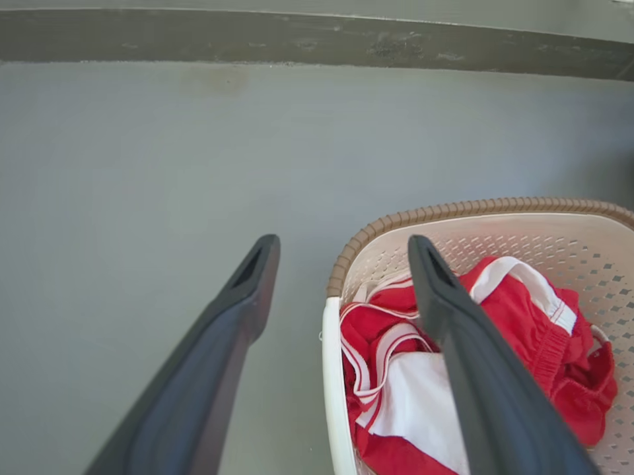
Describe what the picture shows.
Two dark gripper fingers reach over a pale basket with a brown rim that holds red and white clothing, with a plain grey surface around it.

how far behind point 410,334, depth-wise, is the point near 306,39 in inches? Return JSON.
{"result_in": 6.2}

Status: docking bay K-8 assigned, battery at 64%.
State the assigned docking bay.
K-8

Check which of point 402,91 and point 356,281 is farther from the camera. Return JSON.
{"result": "point 402,91"}

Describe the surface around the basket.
It is a plain, smooth grey surface.

In three-dimensional space, how far apart are the point near 306,39 and the laundry basket near 505,204 in inches? Return JSON.
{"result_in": 14.1}

How far is the laundry basket near 505,204 from where the picture was taken in inches? Return JSON.
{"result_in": 9.6}

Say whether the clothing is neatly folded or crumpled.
Crumpled

